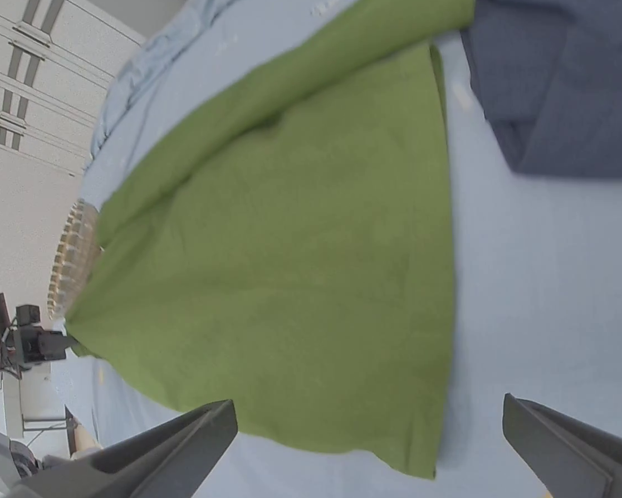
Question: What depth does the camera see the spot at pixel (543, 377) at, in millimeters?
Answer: 94 mm.

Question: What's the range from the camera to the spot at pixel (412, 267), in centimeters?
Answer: 14.3 cm.

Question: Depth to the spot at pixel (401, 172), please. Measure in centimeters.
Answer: 16.1 cm.

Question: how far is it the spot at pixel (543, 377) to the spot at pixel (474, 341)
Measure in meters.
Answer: 0.037 m.

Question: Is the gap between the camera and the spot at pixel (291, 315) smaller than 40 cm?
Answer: Yes.

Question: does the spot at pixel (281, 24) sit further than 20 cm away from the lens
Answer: Yes.

